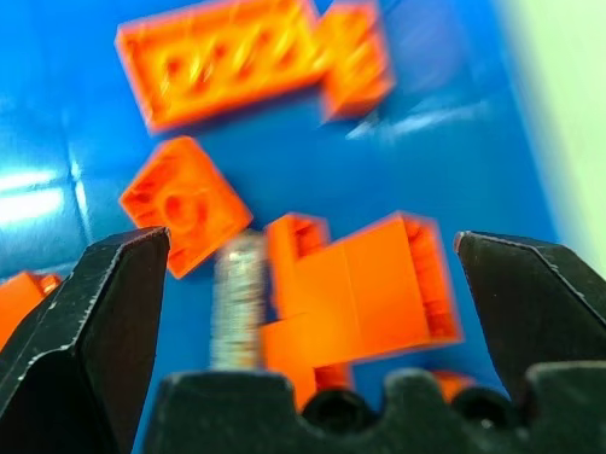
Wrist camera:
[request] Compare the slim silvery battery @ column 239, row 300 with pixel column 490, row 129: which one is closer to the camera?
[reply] slim silvery battery @ column 239, row 300
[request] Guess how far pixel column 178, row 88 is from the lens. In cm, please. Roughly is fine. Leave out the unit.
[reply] 15
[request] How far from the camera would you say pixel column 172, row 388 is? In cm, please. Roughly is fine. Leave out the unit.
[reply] 5
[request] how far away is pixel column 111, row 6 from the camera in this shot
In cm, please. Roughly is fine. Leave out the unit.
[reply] 16
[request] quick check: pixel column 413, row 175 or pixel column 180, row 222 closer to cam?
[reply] pixel column 180, row 222
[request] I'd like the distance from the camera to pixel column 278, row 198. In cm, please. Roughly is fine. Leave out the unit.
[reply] 16
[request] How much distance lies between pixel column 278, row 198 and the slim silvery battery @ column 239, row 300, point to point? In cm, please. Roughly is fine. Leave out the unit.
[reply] 4
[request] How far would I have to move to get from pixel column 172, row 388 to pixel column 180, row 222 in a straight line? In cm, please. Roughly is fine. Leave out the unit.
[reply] 10
